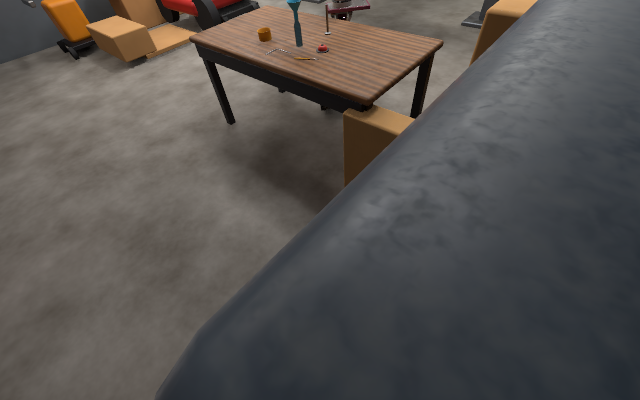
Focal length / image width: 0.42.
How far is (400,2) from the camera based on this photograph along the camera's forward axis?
5037 millimetres

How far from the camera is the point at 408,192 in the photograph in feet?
1.293

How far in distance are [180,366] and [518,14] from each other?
99.53 inches

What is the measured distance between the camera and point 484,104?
515 mm

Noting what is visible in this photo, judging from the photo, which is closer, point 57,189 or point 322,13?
point 57,189

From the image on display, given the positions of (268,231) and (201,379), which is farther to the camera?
(268,231)

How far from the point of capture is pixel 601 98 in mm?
495

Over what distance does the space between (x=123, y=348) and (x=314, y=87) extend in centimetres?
187.1

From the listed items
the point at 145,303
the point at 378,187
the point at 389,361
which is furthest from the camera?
the point at 145,303

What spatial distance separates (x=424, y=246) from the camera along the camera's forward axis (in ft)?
1.096

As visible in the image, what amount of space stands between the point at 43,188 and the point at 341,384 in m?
3.391

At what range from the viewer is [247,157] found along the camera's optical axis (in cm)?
256.9

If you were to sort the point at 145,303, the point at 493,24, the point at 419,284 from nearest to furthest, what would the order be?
the point at 419,284 → the point at 145,303 → the point at 493,24

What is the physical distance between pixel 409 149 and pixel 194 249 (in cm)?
186.8

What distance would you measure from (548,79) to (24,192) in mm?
3664

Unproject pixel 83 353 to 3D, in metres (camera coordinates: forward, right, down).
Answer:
(1.574, -1.334, 0.866)

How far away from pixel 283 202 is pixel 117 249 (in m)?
1.237

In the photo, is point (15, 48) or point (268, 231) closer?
point (268, 231)

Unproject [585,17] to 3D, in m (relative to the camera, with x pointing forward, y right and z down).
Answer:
(0.723, 0.688, -0.473)

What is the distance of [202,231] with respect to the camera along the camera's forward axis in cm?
206.2

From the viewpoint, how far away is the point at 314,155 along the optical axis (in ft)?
8.246

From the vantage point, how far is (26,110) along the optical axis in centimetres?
350.2

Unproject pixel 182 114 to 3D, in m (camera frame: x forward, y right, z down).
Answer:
(3.146, -1.550, -0.964)
